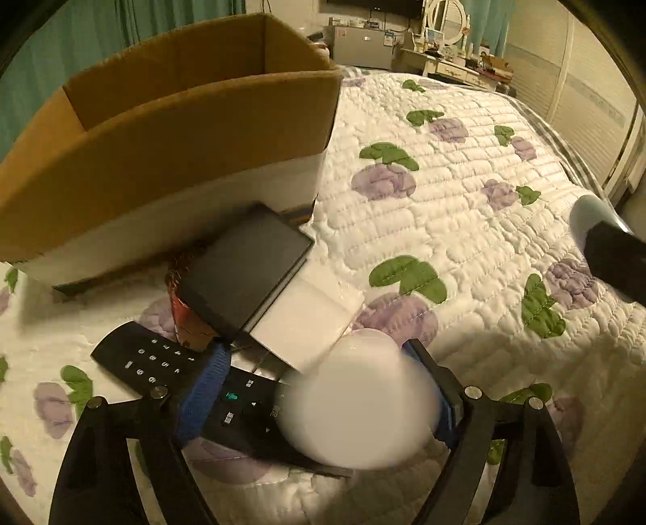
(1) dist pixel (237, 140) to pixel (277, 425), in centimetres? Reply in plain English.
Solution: From pixel (237, 140) to pixel (277, 425) it is 11.4 centimetres.
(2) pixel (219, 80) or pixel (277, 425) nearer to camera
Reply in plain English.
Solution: Of pixel (219, 80) and pixel (277, 425), the camera is closer to pixel (277, 425).
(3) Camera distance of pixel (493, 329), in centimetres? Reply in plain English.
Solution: Pixel (493, 329) lies at roughly 11.1 centimetres from the camera.
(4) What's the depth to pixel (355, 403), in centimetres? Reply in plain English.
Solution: From the lens, pixel (355, 403) is about 7.5 centimetres away.
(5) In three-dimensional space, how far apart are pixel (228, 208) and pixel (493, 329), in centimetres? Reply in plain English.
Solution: The distance separating pixel (228, 208) and pixel (493, 329) is roughly 15.7 centimetres.
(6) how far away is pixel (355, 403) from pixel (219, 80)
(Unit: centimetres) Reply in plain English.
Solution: Measured in 3D, the distance from pixel (219, 80) to pixel (355, 403) is 28.3 centimetres.
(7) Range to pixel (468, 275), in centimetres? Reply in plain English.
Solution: In this image, the depth of pixel (468, 275) is roughly 13.4 centimetres.
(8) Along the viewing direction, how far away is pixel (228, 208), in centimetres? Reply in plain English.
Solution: From the look of it, pixel (228, 208) is 11.6 centimetres from the camera.
